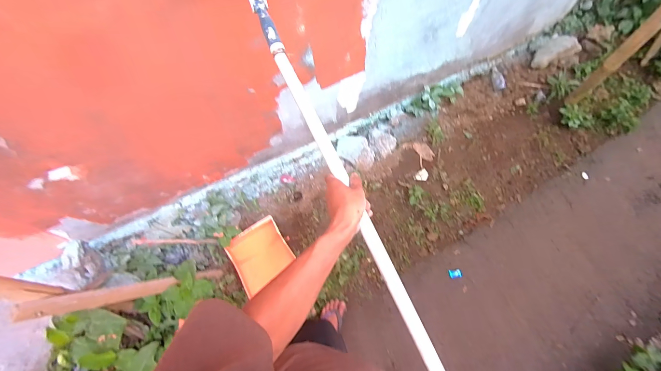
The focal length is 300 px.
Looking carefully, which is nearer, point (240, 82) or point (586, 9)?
point (240, 82)

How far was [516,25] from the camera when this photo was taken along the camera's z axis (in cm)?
170.8

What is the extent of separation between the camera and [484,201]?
158.4 cm

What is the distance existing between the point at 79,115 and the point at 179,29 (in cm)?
46.7

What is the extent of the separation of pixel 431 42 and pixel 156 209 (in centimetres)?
164.3

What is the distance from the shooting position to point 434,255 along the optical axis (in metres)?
1.495

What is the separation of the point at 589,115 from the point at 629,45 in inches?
16.74

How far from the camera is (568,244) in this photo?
1.472m

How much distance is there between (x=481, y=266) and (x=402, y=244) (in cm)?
39.0

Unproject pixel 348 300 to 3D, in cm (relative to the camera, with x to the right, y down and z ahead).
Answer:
(8.9, 56.8, 146.3)

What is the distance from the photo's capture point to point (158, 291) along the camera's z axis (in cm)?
123.2

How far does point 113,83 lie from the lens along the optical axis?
101.6 cm

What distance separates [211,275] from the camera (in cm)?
145.8

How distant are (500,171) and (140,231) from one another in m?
1.986

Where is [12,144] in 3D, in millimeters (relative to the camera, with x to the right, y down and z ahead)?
(-995, -129, 929)

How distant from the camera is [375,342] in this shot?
1.401 m

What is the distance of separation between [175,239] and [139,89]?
0.757 metres

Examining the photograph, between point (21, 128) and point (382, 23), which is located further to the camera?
point (382, 23)

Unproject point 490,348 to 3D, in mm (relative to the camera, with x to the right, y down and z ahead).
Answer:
(711, 723, 1313)

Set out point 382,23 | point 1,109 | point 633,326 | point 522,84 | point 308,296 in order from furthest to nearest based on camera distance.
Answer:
point 522,84 > point 633,326 > point 382,23 > point 1,109 > point 308,296

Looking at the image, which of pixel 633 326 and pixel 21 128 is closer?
pixel 21 128

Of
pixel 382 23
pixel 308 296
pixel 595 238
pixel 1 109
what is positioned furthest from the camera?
pixel 595 238

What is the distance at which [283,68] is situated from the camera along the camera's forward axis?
0.615 m
